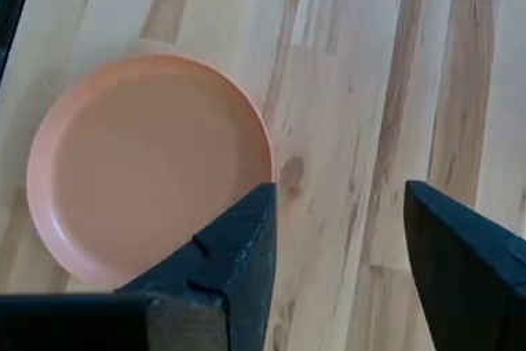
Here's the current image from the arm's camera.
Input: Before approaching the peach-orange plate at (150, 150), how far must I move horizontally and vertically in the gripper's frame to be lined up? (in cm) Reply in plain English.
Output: Go 13.3 cm left and 9.0 cm down.
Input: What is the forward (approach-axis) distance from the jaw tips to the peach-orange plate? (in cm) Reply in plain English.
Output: Around 23.5 cm to go.
